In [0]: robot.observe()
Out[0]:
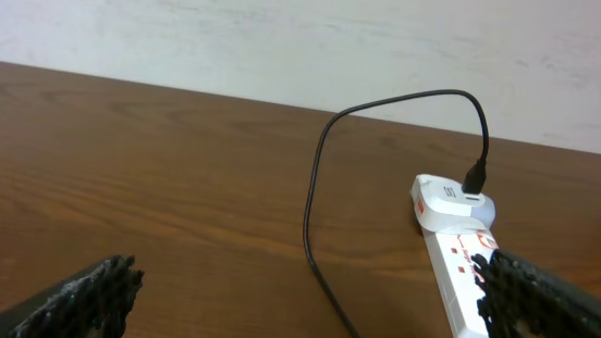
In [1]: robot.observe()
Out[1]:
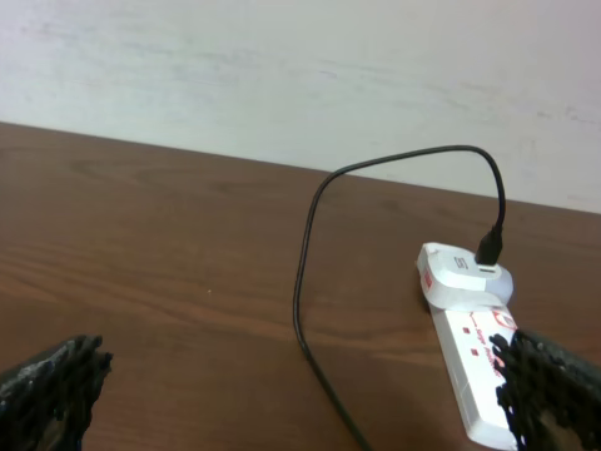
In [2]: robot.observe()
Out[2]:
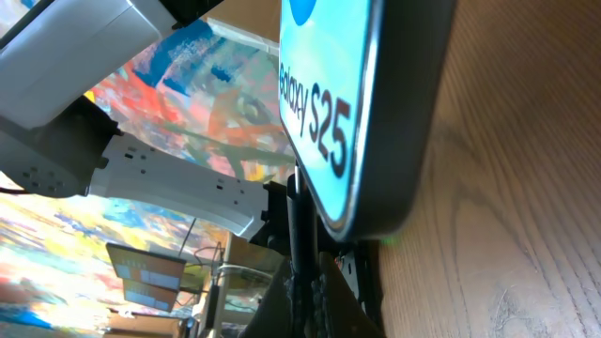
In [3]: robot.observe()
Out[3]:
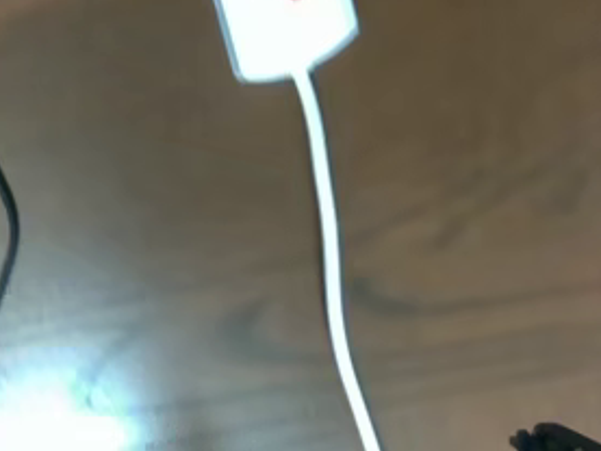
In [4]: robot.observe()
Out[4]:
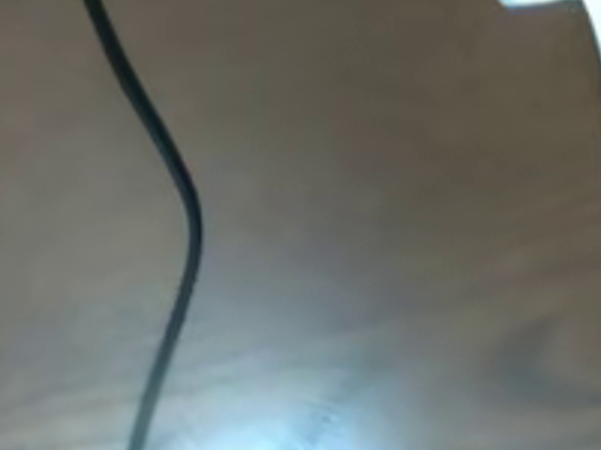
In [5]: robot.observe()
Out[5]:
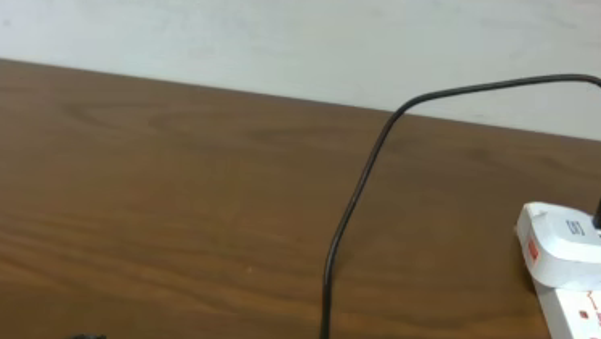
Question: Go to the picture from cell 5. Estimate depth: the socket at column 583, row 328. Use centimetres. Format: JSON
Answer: {"estimate_cm": 28.8}

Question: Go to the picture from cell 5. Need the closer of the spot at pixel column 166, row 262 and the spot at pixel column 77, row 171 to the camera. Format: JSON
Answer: {"estimate": "spot at pixel column 166, row 262"}

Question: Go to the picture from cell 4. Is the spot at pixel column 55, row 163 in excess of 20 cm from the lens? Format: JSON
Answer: {"estimate": true}

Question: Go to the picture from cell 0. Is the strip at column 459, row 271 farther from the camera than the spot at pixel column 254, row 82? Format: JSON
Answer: {"estimate": false}

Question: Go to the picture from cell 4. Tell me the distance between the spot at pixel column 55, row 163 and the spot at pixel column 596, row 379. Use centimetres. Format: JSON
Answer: {"estimate_cm": 23.1}

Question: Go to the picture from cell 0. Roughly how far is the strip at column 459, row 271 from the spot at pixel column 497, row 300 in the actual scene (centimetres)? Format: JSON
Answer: {"estimate_cm": 23.5}

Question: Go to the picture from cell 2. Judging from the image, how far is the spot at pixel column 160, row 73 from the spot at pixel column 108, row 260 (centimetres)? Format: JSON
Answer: {"estimate_cm": 169.9}

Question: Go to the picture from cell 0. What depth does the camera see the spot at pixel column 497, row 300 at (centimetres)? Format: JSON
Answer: {"estimate_cm": 8.5}

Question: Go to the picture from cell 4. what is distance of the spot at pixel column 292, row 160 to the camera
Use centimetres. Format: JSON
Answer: {"estimate_cm": 38.2}

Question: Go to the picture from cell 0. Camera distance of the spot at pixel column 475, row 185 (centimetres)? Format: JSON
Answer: {"estimate_cm": 33.4}

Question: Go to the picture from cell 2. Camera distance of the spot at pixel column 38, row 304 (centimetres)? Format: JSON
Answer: {"estimate_cm": 278.1}

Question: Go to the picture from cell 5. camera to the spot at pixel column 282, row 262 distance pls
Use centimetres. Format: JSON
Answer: {"estimate_cm": 36.3}

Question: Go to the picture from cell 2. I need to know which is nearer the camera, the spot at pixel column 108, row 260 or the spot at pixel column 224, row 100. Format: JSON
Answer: {"estimate": "spot at pixel column 224, row 100"}

